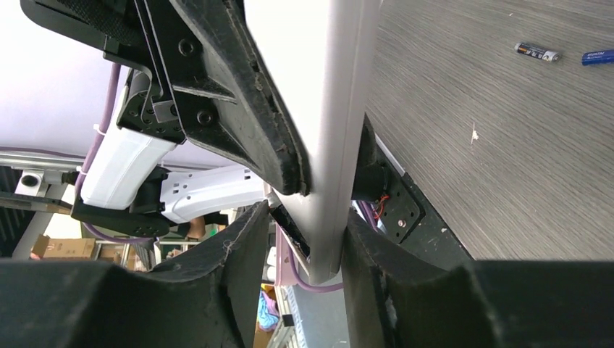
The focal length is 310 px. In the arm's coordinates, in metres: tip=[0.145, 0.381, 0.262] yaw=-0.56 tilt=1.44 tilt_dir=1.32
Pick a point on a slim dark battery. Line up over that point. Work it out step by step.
Slim dark battery: pixel (529, 50)
Spot straight below the gripper: (302, 210)
Offset right in the picture ≈ 0.005 m
Offset up in the picture ≈ 0.175 m
Picture right, in the arm's axes = (cos(yaw), sin(yaw)) = (cos(-0.56), sin(-0.56)) = (0.847, -0.531)
Picture up, in the arm's axes = (-sin(yaw), cos(yaw)) = (0.531, 0.847)
Move = offset right × picture right + offset up × picture up = 0.005 × (0.847, -0.531) + 0.175 × (0.531, 0.847) = (0.097, 0.146) m
New position = tip + move = (0.145, 0.381) + (0.097, 0.146) = (0.242, 0.527) m
Distance to move = √(0.097² + 0.146²) = 0.175 m
Lined up to begin with (within 0.02 m)? 0.175 ≥ 0.02, so no
